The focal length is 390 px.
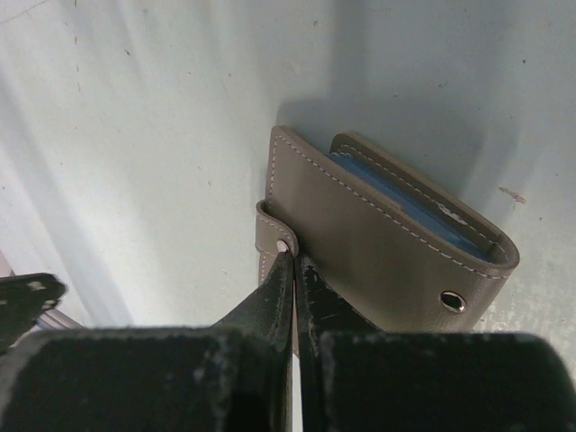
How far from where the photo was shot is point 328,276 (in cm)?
12.8

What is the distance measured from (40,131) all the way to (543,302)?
0.234 m

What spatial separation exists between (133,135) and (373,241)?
0.111 metres

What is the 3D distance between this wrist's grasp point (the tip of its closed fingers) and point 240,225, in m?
0.027

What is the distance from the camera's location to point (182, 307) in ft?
0.734

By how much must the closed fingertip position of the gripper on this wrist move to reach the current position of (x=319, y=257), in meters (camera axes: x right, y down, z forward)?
(0.007, -0.004, -0.020)

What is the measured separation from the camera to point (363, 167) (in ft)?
0.358

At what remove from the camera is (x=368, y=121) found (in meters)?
0.102

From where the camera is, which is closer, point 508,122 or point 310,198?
point 508,122

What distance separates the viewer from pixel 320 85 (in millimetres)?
104

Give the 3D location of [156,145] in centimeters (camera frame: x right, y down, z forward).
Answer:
(-5.3, -2.8, 15.7)

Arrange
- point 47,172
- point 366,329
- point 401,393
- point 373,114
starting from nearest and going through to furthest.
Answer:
point 401,393, point 366,329, point 373,114, point 47,172

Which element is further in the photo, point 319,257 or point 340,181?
point 319,257

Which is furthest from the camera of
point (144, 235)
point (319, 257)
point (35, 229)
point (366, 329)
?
point (35, 229)

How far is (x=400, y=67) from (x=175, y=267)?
15.5 cm

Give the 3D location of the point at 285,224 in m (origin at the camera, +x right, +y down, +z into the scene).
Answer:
(-0.001, 0.003, 0.136)

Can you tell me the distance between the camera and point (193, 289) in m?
0.206

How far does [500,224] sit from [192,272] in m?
0.146

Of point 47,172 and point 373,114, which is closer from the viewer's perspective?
point 373,114

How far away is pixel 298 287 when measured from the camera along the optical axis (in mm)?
111

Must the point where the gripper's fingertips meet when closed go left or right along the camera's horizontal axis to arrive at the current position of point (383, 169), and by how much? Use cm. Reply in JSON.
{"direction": "right", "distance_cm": 2.3}

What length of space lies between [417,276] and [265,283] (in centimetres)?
4.3

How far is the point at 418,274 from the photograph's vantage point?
0.330 ft

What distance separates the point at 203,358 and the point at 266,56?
9.4 centimetres

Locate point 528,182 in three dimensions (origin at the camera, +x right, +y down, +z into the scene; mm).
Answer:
(56, -8, 88)

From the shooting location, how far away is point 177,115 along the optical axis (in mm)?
141

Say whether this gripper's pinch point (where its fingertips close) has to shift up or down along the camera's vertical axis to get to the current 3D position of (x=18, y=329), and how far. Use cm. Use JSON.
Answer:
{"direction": "down", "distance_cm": 2.7}
